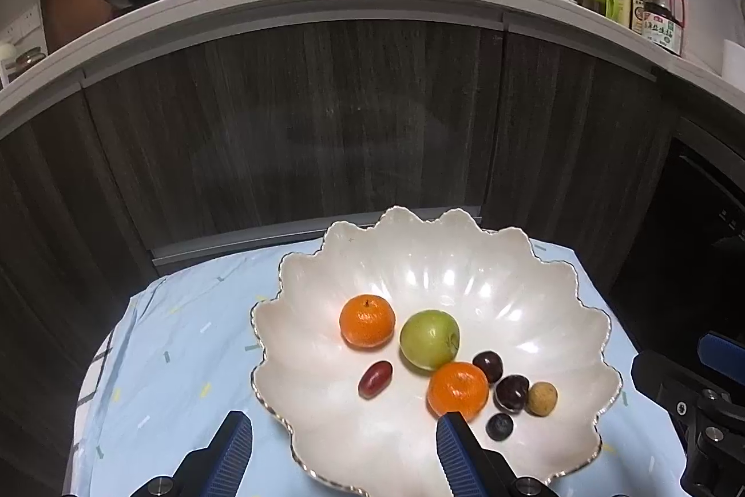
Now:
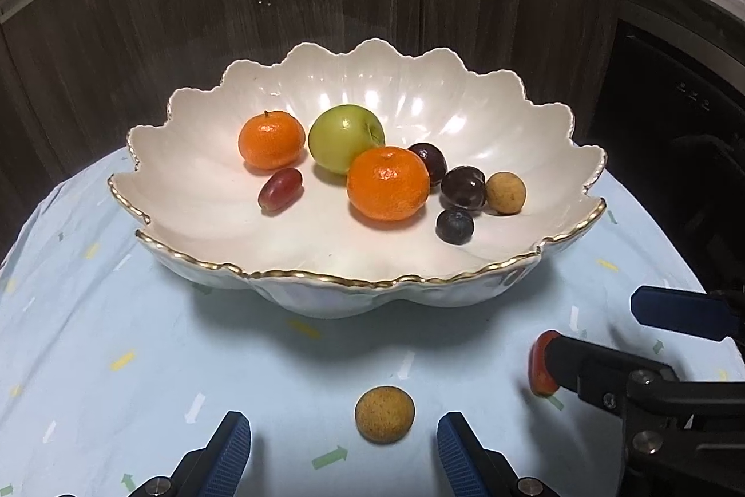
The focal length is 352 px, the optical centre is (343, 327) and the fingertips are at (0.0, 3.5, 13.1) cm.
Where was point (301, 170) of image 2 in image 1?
[392, 360]
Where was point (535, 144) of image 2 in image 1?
[575, 348]
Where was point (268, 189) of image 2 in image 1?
[366, 380]
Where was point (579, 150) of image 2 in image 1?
[605, 370]
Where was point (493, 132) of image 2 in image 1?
[544, 326]
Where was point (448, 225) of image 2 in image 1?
[496, 429]
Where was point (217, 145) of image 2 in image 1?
[319, 313]
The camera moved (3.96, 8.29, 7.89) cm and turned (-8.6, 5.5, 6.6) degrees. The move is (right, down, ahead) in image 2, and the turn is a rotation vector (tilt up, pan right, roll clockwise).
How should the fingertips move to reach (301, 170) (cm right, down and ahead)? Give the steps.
In image 1: (392, 360)
Lens distortion: too large to triangulate
Depth ≈ 23.0 cm
Right of the camera ≈ -2.9 cm
Down from the camera ≈ -11.0 cm
From the fingertips = (right, down, depth) - fingertips = (-2.9, -11.0, 23.0) - (0.0, 3.5, 13.1) = (-2.9, -14.5, 9.9) cm
Would the fingertips close on that exact spot? no
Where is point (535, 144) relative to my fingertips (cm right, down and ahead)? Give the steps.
In image 1: (575, 348)
Lens distortion: too large to triangulate
Depth ≈ 19.4 cm
Right of the camera ≈ 13.4 cm
Down from the camera ≈ -12.7 cm
From the fingertips = (right, down, depth) - fingertips = (13.4, -12.7, 19.4) - (0.0, 3.5, 13.1) = (13.4, -16.2, 6.3) cm
Would the fingertips close on that exact spot? no
